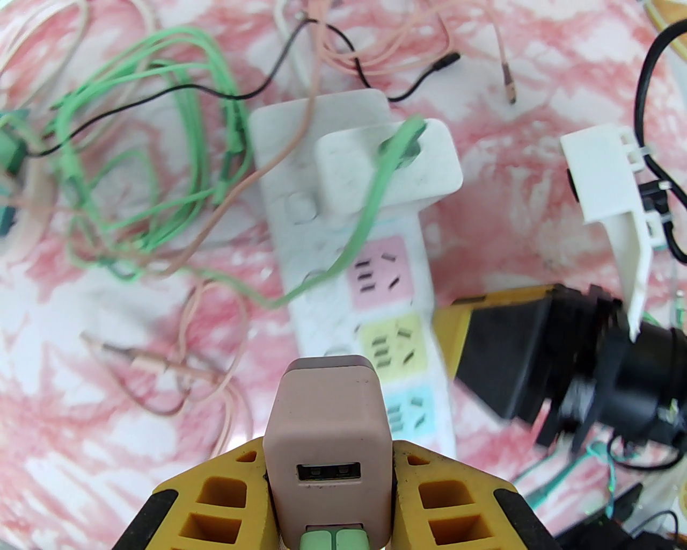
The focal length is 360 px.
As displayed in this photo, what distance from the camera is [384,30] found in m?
0.211

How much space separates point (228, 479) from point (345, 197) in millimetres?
99

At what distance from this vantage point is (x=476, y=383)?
0.150 m

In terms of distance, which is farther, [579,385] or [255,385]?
[255,385]

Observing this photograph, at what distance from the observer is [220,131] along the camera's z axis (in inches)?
8.15

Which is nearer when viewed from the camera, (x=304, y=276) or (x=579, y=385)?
(x=579, y=385)

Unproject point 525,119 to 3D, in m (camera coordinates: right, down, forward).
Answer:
(0.144, -0.118, 0.223)

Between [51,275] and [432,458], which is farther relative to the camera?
[51,275]

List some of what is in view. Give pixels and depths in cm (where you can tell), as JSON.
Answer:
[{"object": "green cable", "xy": [366, 215]}, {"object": "pinkish-brown USB charger plug", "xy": [327, 407], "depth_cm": 7.1}, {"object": "white adapter", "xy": [351, 171], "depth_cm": 12.9}, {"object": "white socket strip", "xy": [321, 311], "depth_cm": 18.7}]

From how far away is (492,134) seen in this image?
0.221 m

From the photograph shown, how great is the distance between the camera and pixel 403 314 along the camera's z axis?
0.191 meters

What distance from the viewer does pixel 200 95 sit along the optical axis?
20.4 cm

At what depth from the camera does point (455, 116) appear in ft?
0.717

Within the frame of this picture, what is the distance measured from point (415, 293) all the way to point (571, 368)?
0.093 meters

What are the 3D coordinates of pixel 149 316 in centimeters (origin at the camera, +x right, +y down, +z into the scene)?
(-11.7, 2.5, 20.8)

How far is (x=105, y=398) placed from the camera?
0.208 meters

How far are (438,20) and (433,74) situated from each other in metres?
0.056

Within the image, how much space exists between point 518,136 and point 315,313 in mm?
191
